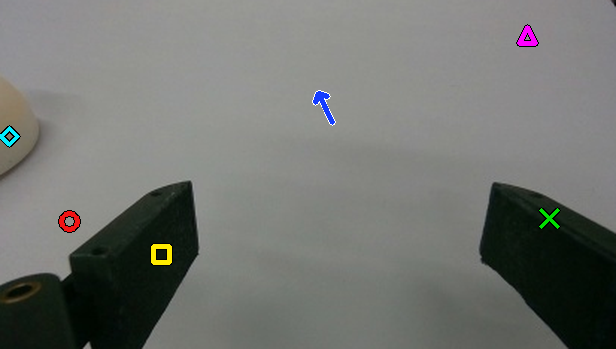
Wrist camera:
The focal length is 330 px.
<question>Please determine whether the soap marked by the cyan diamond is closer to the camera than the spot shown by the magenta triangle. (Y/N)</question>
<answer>Y</answer>
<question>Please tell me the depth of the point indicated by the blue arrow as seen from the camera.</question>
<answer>Approx. 7.2 in</answer>
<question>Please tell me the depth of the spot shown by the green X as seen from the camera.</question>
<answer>Approx. 2.8 in</answer>
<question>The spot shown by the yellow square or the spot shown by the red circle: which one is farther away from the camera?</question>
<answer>The spot shown by the red circle</answer>
